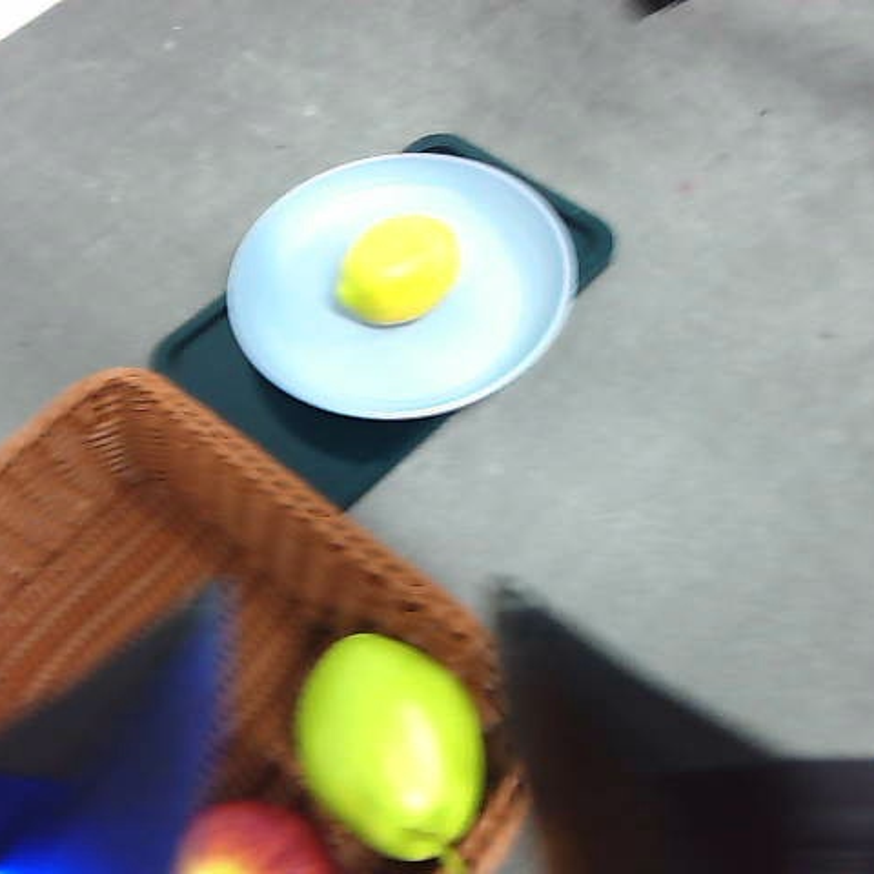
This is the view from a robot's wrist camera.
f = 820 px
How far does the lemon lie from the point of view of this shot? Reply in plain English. Its depth is about 18.2 in.
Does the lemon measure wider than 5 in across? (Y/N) N
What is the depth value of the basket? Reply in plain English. It's 17.0 in away.
